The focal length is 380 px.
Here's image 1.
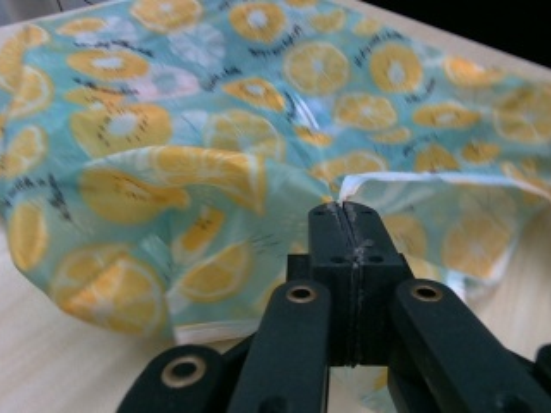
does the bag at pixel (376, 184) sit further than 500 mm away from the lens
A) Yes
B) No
B) No
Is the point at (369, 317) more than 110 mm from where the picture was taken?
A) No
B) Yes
A) No
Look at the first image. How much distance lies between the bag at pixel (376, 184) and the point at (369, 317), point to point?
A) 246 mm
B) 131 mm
B) 131 mm
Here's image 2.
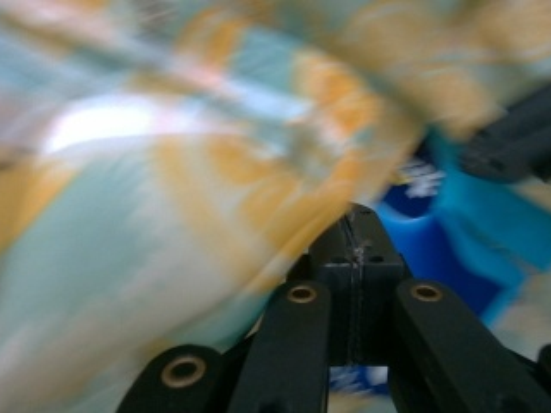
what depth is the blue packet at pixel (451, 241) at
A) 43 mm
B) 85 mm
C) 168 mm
C) 168 mm
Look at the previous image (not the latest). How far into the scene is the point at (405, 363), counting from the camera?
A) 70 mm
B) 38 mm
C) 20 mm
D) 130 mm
A) 70 mm
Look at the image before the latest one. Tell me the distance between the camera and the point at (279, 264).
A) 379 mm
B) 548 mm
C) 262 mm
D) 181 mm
D) 181 mm
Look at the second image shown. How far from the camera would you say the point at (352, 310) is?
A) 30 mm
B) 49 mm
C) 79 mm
C) 79 mm
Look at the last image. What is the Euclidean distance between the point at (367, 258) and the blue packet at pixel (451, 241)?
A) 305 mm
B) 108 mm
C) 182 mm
B) 108 mm
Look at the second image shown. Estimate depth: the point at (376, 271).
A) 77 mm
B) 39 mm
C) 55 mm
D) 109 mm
A) 77 mm
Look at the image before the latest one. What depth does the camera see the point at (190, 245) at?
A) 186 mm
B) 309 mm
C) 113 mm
A) 186 mm
